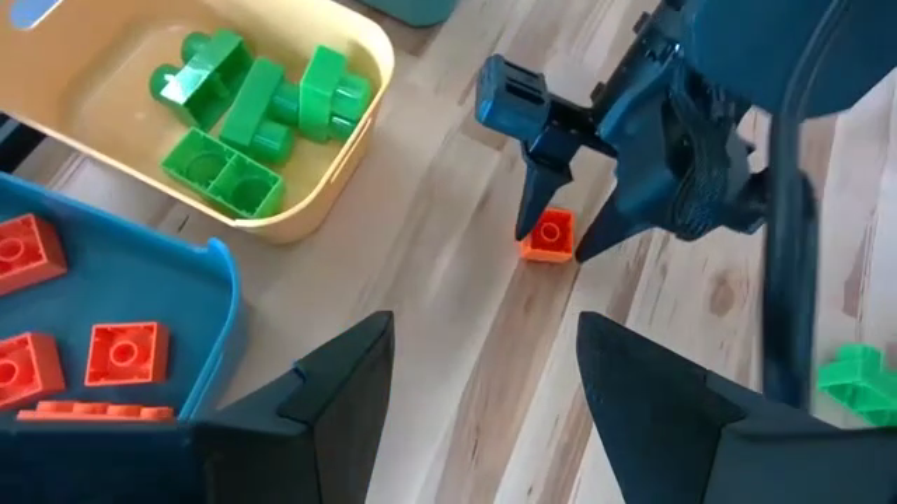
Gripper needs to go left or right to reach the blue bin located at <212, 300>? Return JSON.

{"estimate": "left"}

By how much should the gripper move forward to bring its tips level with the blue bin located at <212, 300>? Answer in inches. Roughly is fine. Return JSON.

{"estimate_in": 6}

